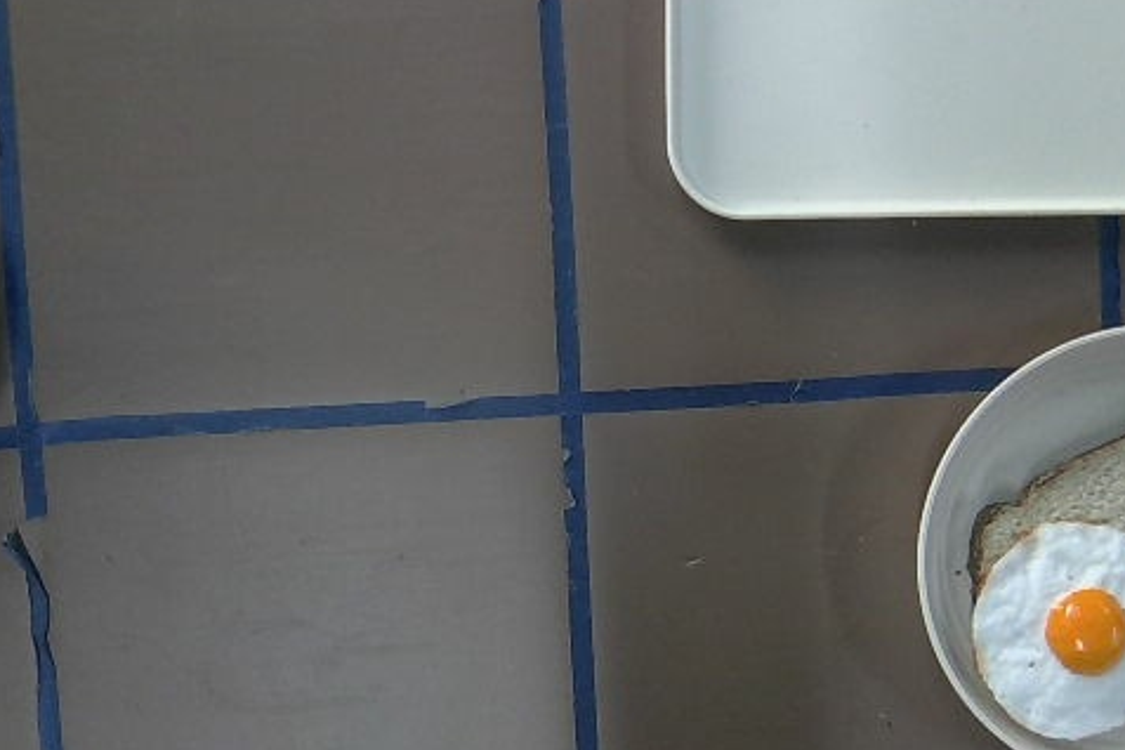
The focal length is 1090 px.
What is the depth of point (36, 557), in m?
0.491
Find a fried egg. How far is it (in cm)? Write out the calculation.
Position in the image: (1081, 612)
Opposite edges: (1033, 730), (1123, 533)
Span in pixels = √((1123 − 1033)² + (730 − 533)²) = 217 px
Real span ≈ 9.2 cm
Depth = focal length × real span / span in pixels = 1090 × 9.2 / 217 = 46.2 cm
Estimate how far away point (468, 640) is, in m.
0.492
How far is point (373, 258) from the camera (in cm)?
48.4
